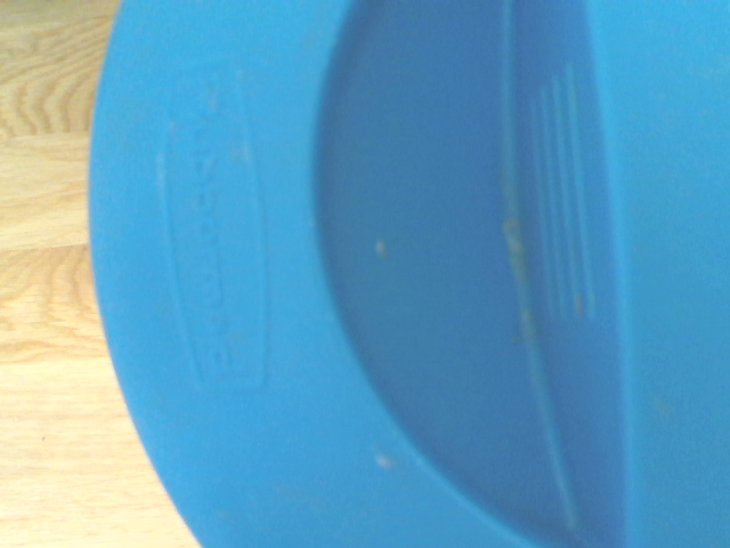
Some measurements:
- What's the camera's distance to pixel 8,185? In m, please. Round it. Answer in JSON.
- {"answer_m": 0.31}
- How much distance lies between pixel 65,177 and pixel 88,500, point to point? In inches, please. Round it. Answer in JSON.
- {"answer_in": 6}
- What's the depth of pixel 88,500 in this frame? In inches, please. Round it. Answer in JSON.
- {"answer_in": 12}
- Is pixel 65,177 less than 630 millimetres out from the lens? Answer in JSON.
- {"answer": true}
